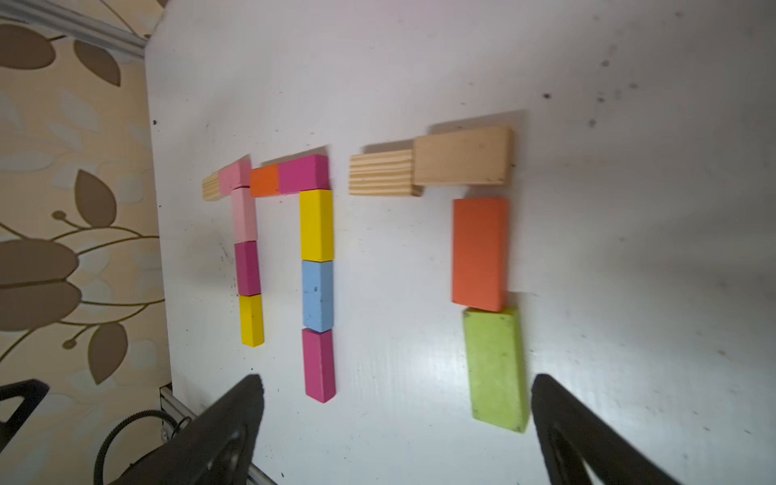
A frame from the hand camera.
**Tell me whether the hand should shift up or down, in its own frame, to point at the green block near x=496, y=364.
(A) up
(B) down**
(B) down

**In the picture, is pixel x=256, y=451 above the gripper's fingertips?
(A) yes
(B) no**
(B) no

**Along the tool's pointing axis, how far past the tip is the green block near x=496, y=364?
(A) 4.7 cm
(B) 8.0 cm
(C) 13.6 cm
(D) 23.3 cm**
(A) 4.7 cm

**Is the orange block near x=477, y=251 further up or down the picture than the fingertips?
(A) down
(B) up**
(B) up

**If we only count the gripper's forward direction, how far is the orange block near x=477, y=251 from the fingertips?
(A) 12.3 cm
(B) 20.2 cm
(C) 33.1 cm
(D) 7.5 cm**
(D) 7.5 cm

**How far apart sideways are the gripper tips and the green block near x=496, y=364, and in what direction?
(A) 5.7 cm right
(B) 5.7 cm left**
(A) 5.7 cm right

